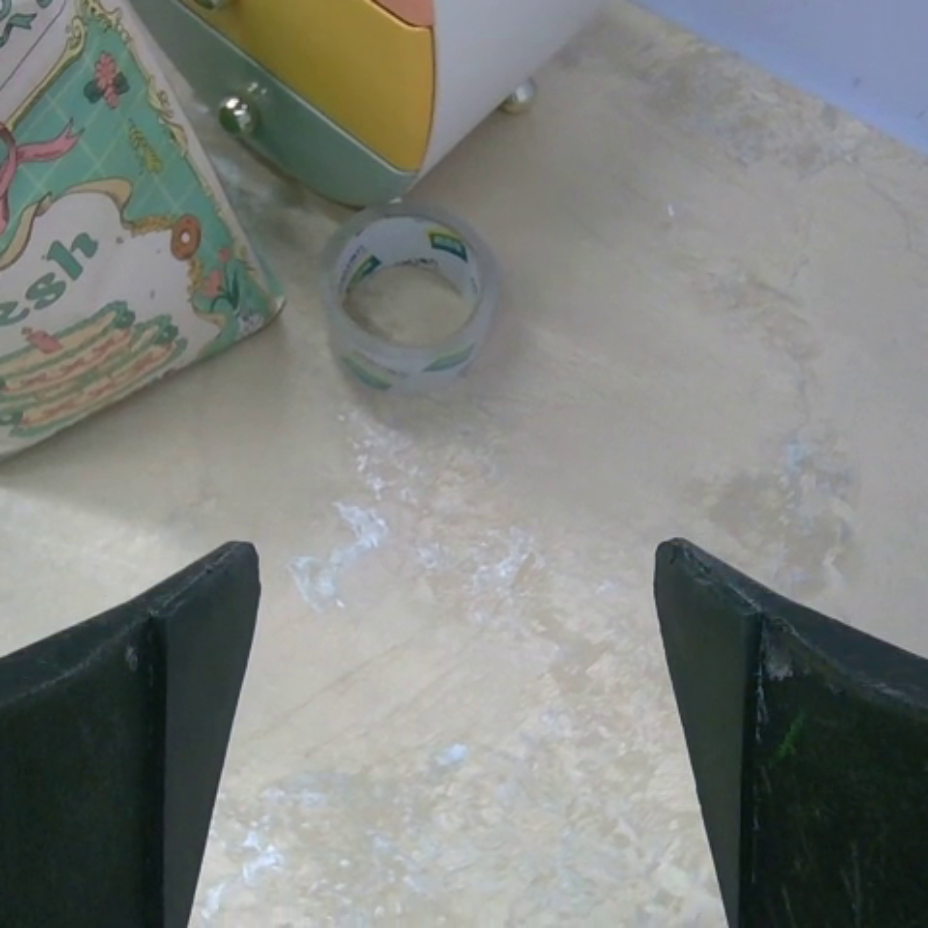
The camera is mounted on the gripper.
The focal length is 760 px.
Input: How far is the bag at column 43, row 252 displaced sideways from the gripper fingers? Round it.
Output: Just about 14 cm to the left.
Input: How deep is the bag relative to the fingertips, in the gripper's pointing direction? Round it.
Output: The bag is 14 cm ahead.
